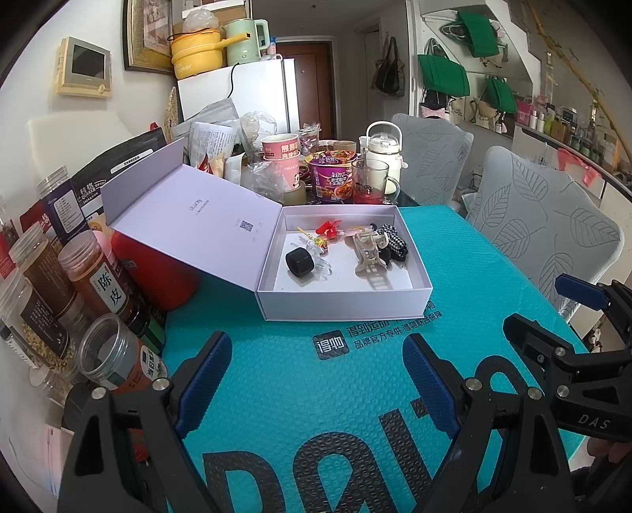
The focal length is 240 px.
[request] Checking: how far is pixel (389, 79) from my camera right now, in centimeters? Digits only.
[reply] 162.3
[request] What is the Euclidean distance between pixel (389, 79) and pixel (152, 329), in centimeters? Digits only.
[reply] 239.7
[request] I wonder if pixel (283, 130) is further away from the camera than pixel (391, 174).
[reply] yep
